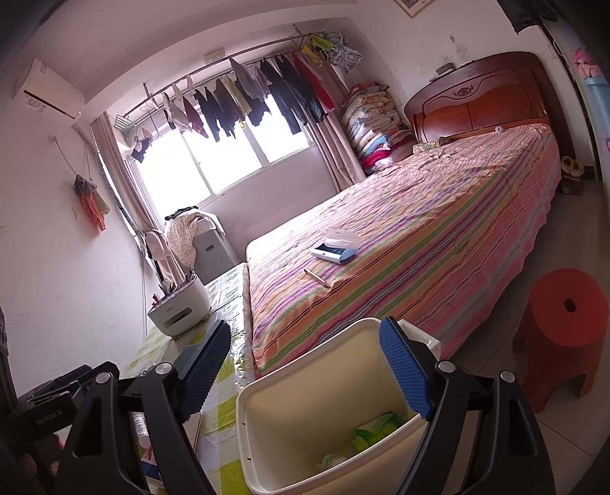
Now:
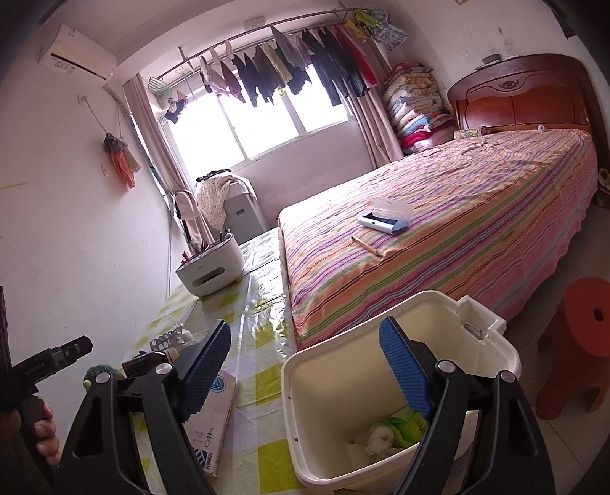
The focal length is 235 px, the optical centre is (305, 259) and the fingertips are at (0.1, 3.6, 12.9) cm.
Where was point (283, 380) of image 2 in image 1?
[238, 409]
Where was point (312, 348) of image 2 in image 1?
[264, 379]
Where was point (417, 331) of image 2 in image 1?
[361, 356]
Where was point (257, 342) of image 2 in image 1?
[220, 376]
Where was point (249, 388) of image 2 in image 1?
[213, 417]
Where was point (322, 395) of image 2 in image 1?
[278, 419]
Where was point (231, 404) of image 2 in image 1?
[197, 432]
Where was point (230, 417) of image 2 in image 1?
[197, 443]
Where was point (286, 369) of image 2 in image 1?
[241, 398]
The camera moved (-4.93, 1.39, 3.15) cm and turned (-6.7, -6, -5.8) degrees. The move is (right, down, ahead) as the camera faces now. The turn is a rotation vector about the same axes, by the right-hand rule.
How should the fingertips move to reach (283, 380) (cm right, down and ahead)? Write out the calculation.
Match in image 1: (238, 409)
Lens distortion: too large to triangulate
Depth by eye: about 23.3 cm
Right of the camera: about -2.4 cm
Down from the camera: about 13.4 cm
Offset = (right, down, depth) - fingertips = (-2.4, 13.4, 23.3) - (0.1, 3.6, 12.9) = (-2.5, 9.8, 10.4) cm
If I closed now, would that point be between the fingertips? no
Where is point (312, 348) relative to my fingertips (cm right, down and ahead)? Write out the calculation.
Match in image 1: (264, 379)
Lens distortion: too large to triangulate
Depth by eye: about 26.7 cm
Right of the camera: about 0.8 cm
Down from the camera: about 10.8 cm
Offset = (right, down, depth) - fingertips = (0.8, 10.8, 26.7) - (0.1, 3.6, 12.9) = (0.7, 7.2, 13.8) cm
If I closed now, would that point be between the fingertips? no
